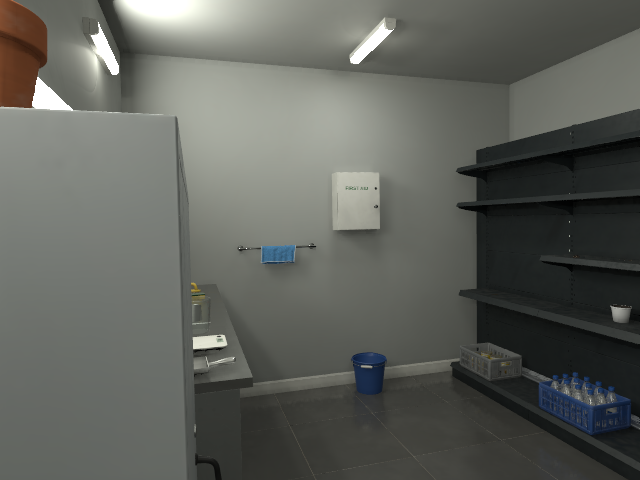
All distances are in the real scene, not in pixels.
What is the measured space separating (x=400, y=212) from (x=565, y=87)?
1.602 metres

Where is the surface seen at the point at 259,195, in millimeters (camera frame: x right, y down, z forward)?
(-474, -349, 3418)

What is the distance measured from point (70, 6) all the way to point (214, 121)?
150.7 cm

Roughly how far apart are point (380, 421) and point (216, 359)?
187.3 centimetres

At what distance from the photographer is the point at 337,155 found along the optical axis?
358.6 centimetres

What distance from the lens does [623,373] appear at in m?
2.652

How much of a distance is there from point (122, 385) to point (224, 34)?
297.1cm

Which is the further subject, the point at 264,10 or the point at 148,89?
the point at 148,89

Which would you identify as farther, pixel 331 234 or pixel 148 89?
pixel 331 234

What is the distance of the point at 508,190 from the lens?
3.566m

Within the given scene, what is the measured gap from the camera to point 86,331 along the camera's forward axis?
0.276 meters

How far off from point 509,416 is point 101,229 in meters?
3.340

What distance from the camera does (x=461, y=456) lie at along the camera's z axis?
2525 mm

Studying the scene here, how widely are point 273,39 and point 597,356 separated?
297.8 centimetres

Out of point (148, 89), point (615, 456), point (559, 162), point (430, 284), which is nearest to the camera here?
point (615, 456)

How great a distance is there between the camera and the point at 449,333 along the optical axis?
3.948 meters

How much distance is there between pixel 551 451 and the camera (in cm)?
256.2

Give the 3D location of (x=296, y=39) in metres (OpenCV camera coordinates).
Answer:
(-0.158, -1.350, 2.937)

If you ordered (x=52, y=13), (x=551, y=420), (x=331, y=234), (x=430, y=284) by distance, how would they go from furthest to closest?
1. (x=430, y=284)
2. (x=331, y=234)
3. (x=551, y=420)
4. (x=52, y=13)

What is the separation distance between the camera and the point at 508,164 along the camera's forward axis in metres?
3.381

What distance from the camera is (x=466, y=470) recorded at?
2.384 metres

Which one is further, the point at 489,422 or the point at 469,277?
the point at 469,277

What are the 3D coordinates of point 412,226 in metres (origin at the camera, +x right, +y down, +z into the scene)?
(0.807, -0.118, 3.803)
